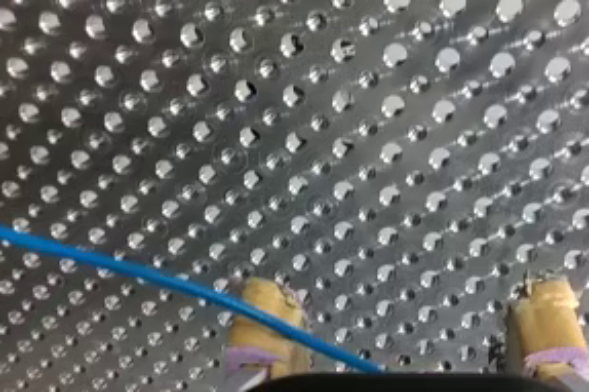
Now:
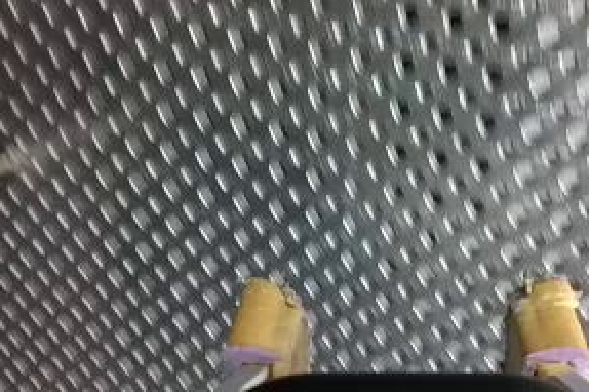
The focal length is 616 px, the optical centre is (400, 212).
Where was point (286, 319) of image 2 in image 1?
moved
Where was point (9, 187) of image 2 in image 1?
out of view
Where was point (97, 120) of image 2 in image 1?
out of view
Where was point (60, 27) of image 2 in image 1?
out of view
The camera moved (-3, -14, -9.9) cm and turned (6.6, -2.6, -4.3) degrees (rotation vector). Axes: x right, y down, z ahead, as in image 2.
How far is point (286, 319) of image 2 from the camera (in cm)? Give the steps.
Match in image 1: it moved, so can't triangulate
Depth by eye: about 12.3 cm
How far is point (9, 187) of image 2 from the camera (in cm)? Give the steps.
Match in image 1: out of view, so can't triangulate
Depth by eye: about 35.3 cm
